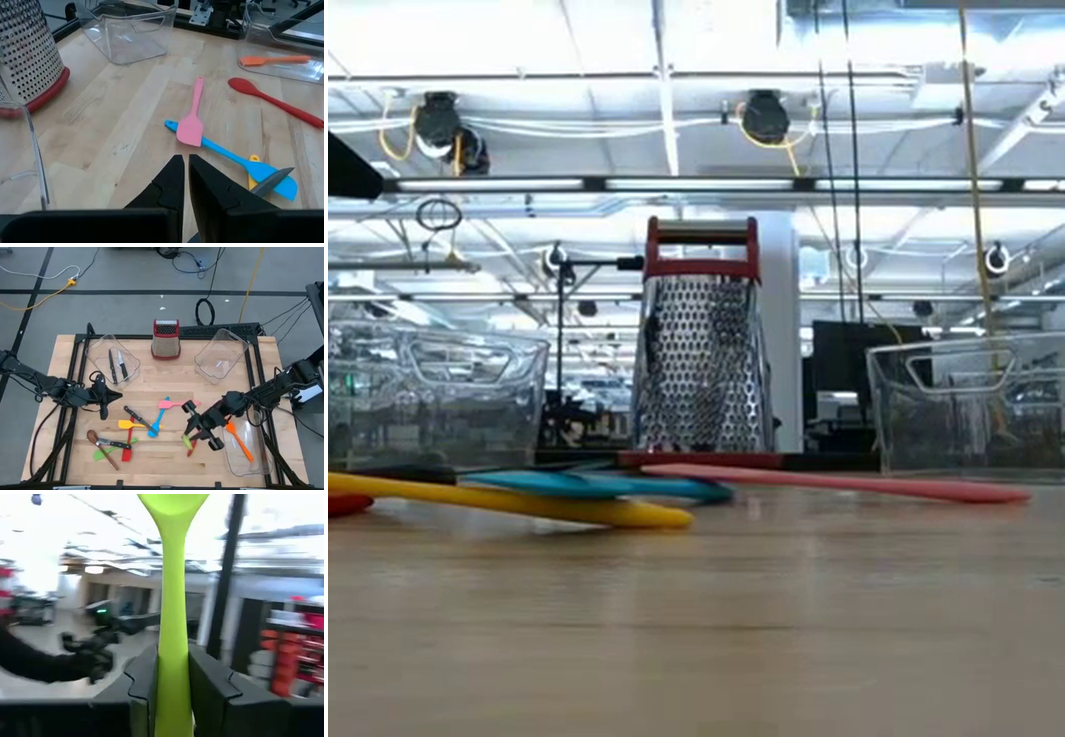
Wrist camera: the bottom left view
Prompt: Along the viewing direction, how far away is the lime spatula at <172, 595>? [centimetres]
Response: 10 cm.

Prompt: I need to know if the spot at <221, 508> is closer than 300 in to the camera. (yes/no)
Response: Yes.

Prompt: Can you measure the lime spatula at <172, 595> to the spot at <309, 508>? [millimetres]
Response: 4442 mm.

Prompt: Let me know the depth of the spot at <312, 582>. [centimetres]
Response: 416 cm.

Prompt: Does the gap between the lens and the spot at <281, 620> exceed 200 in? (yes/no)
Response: No.

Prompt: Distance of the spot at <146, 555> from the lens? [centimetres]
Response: 478 cm.

